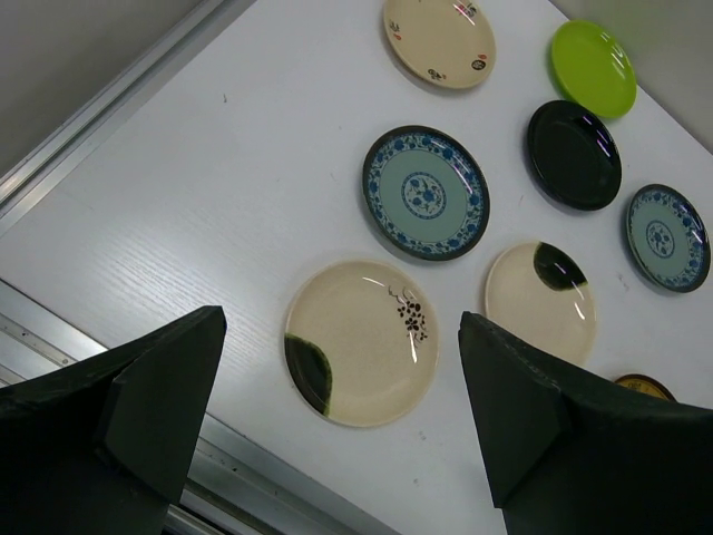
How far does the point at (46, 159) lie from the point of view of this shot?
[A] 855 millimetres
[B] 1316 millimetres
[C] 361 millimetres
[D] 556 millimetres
C
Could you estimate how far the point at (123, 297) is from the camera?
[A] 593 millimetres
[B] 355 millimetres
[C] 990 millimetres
B
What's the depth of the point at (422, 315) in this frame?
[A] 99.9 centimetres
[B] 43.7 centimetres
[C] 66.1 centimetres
B
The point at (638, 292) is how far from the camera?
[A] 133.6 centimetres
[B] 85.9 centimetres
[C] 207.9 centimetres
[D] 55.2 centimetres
D
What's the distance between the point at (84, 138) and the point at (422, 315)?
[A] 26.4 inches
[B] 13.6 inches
B
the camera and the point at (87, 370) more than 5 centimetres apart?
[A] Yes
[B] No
A
